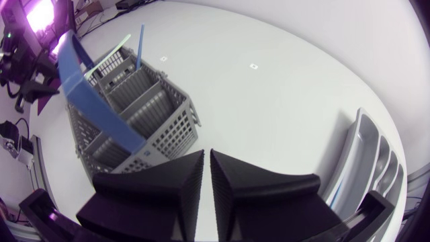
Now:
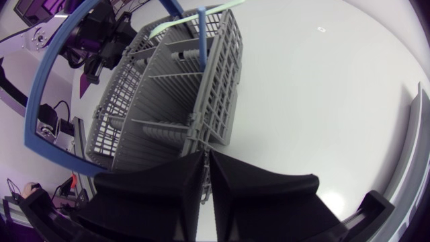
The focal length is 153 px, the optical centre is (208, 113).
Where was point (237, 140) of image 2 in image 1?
hidden
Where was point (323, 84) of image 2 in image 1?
[242, 121]
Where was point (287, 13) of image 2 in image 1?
[224, 50]
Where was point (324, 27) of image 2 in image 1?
[258, 64]
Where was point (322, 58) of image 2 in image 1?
[246, 96]
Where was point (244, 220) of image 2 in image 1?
on the gripper
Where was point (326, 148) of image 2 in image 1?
hidden
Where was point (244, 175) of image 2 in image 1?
on the gripper
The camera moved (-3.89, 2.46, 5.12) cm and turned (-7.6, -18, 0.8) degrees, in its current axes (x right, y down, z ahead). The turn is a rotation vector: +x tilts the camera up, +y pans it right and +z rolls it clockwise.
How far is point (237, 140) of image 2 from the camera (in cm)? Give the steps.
Same point in image 1: hidden, so can't triangulate
Depth ≈ 20.8 cm
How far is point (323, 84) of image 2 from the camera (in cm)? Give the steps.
Same point in image 1: (242, 121)
Lens distortion: too large to triangulate
Depth ≈ 19.0 cm
